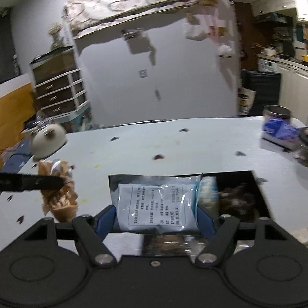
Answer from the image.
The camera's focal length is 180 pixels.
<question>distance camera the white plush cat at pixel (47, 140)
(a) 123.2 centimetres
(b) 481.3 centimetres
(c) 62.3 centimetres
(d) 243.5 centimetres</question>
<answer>c</answer>
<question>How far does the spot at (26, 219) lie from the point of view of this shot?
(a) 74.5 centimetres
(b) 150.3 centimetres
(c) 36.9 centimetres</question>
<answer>c</answer>
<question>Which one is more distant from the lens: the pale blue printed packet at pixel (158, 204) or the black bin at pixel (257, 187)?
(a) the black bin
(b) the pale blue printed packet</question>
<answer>a</answer>
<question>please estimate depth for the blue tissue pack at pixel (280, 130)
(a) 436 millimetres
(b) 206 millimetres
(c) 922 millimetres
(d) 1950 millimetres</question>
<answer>a</answer>
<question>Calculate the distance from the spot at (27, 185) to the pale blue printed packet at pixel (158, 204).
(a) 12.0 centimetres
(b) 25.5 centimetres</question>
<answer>a</answer>
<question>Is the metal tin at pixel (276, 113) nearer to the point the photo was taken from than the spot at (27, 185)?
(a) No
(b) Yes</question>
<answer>a</answer>
